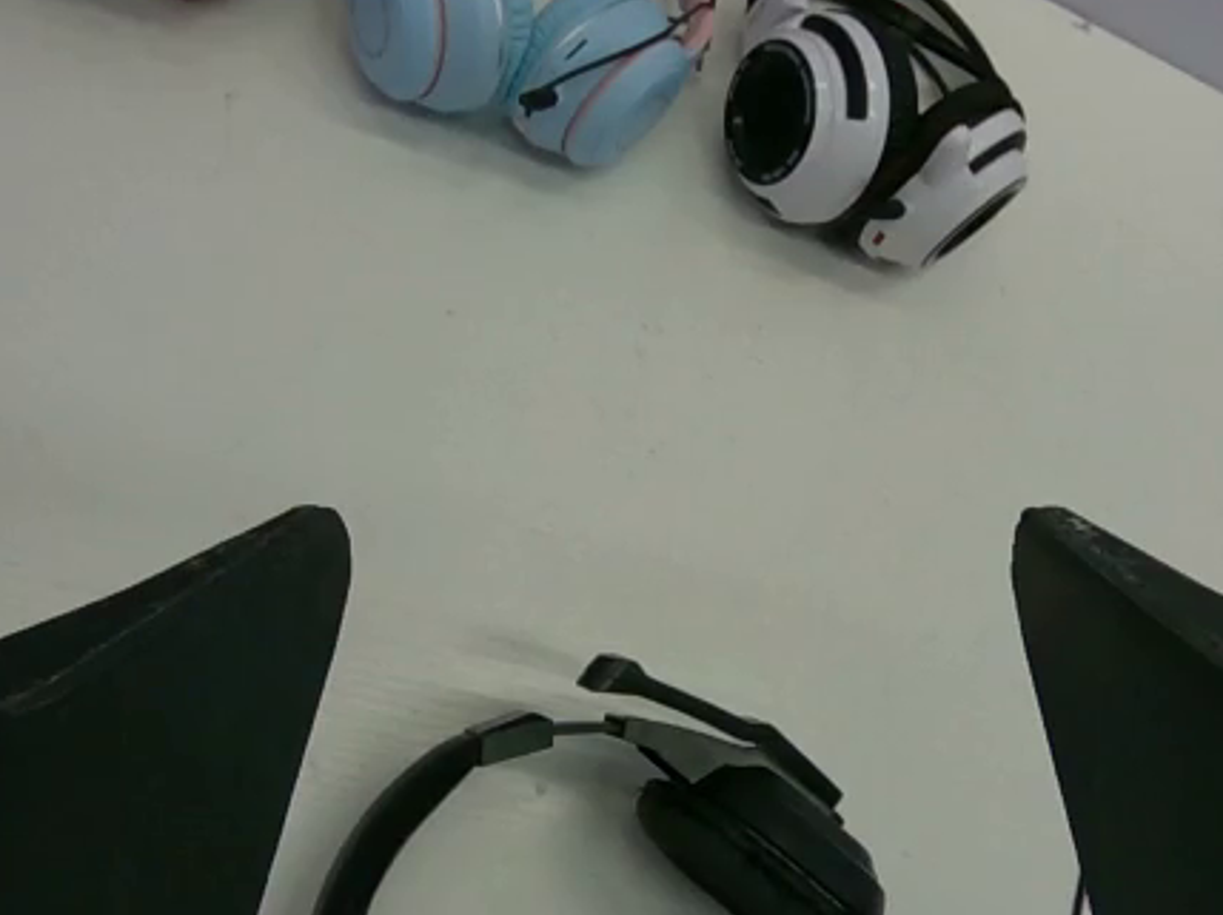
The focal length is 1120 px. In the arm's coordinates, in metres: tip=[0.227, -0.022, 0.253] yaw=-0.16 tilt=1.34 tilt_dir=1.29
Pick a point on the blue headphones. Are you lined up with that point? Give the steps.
Blue headphones: pixel (449, 32)
Where the gripper would land if lowered vertically: (341, 757)
Gap right in the image ≈ -0.005 m, ignoring height (the point only appears right of the landing spot because of the viewpoint)
Gap up in the image ≈ 0.259 m
Image right, in the arm's axes = (cos(yaw), sin(yaw)) = (cos(-0.16), sin(-0.16)) = (0.987, -0.159)
Image up, in the arm's axes = (-sin(yaw), cos(yaw)) = (0.159, 0.987)
Move = gap right × image right + gap up × image up = -0.005 × (0.987, -0.159) + 0.259 × (0.159, 0.987) = (0.036, 0.256) m
Goal = tip + move = (0.227, -0.022) + (0.036, 0.256) = (0.263, 0.234) m
Length of the move = √(0.036² + 0.256²) = 0.259 m
Lined up (within 0.02 m)? 0.259 ≥ 0.02, so no
